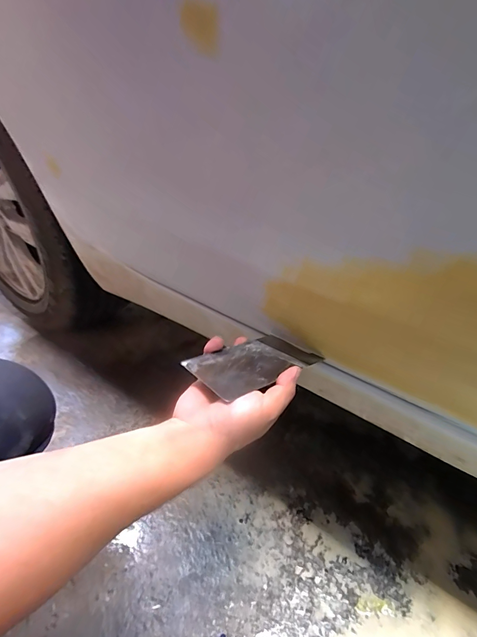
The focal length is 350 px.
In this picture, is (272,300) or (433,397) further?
(272,300)

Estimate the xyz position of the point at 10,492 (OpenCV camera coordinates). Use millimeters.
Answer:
(-138, 110, 222)

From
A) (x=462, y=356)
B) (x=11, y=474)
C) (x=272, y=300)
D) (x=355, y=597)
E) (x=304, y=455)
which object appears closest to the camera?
(x=11, y=474)

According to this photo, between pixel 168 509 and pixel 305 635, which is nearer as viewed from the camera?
pixel 305 635

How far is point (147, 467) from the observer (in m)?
0.260

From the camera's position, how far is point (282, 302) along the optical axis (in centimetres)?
36.2

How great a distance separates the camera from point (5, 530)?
205 mm

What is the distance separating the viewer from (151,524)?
53.0 centimetres

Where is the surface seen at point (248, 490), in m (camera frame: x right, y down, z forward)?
(0.021, 0.299, 0.567)

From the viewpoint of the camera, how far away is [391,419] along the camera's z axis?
0.370 m

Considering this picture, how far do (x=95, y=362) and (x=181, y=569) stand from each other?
58.1 centimetres

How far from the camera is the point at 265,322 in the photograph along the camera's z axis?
0.419 metres

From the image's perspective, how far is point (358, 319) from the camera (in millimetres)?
305

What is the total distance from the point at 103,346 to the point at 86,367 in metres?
0.077

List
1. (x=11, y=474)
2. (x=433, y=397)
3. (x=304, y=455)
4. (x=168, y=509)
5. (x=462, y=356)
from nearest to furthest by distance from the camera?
(x=11, y=474), (x=462, y=356), (x=433, y=397), (x=168, y=509), (x=304, y=455)

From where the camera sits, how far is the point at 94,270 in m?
0.687

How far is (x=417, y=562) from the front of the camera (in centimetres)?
44.6

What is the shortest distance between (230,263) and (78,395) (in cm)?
59.0

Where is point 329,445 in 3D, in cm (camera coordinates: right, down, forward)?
(18.1, 25.1, 63.6)

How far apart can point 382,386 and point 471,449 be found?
0.103 m

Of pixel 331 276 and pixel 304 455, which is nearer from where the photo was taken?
pixel 331 276

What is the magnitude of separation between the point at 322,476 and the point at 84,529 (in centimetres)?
46.0

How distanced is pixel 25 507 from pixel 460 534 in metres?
0.587
